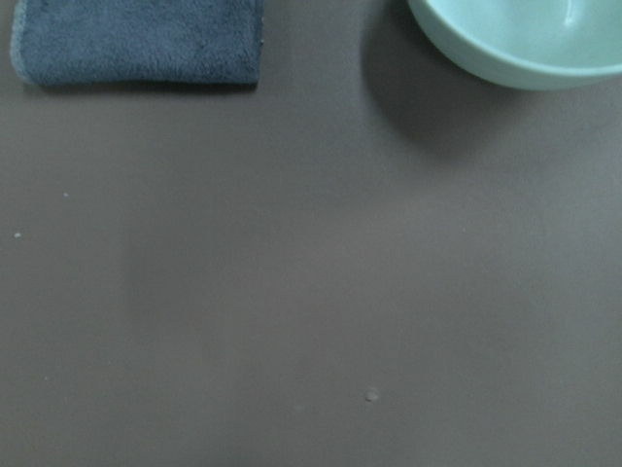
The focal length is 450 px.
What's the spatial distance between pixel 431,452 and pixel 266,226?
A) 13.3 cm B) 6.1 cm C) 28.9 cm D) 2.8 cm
A

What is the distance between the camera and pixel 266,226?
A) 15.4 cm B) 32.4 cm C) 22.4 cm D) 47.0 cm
C

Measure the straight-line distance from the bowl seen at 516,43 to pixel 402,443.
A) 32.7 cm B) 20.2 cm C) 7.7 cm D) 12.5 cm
B

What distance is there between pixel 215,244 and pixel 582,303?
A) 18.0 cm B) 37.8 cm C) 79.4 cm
A

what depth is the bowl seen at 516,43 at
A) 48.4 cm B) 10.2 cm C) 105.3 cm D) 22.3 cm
D

